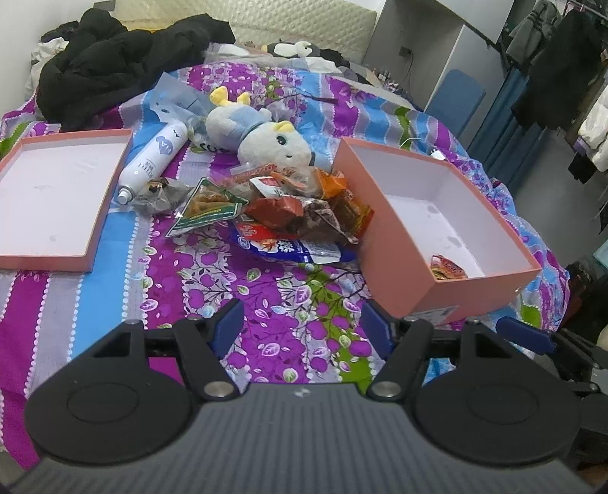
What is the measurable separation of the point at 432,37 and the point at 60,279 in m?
2.485

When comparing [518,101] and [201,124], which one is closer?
[201,124]

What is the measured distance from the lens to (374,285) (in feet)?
1.275

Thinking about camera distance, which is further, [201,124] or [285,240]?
[201,124]

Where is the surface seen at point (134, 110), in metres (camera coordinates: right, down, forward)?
(-0.394, -0.299, 0.527)

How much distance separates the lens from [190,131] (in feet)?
1.722

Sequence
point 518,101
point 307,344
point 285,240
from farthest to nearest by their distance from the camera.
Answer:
point 518,101
point 285,240
point 307,344

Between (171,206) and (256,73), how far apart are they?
1.521ft

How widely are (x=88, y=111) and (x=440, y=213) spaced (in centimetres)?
89.1

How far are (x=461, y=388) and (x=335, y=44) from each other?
220.4cm

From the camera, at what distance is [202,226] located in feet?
1.255

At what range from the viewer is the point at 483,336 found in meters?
0.078

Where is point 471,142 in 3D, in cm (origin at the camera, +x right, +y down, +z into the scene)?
(157.7, -91.0, 223.1)

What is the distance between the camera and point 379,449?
0.135 feet

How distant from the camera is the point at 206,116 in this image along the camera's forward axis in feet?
1.791

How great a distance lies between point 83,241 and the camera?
31.3 centimetres

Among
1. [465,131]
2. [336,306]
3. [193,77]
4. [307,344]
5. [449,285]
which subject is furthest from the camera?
[465,131]

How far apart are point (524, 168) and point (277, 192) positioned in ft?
8.054

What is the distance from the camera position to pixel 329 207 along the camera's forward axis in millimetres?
424

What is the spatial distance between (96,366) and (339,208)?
1.426 feet

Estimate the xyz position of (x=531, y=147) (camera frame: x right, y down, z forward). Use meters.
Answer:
(1.884, -0.758, 1.691)

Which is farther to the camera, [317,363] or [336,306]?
[336,306]

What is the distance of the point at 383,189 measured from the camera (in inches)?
24.35
